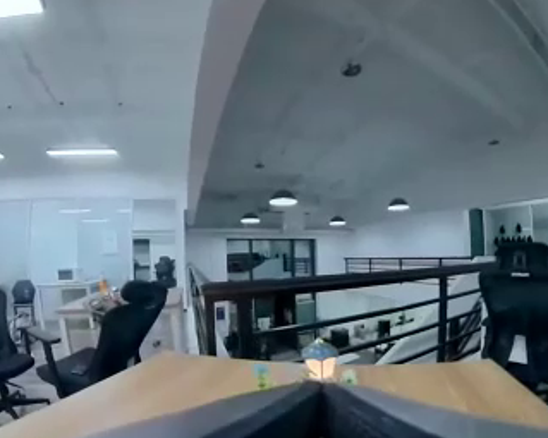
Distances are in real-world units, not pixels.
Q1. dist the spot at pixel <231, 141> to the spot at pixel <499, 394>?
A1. 4851 millimetres

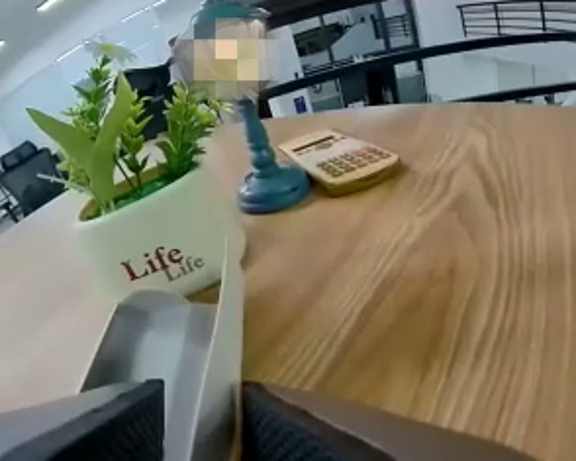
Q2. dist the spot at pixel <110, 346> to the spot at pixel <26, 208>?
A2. 2509 millimetres

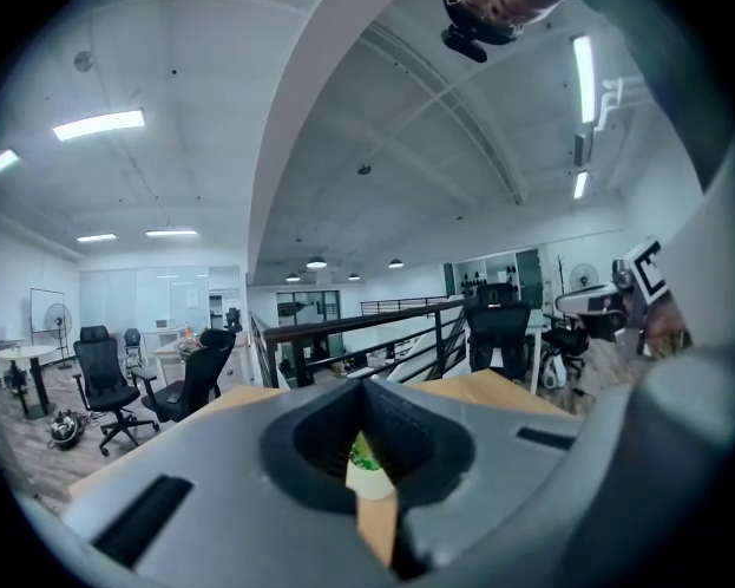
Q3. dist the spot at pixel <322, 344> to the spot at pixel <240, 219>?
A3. 6439 millimetres

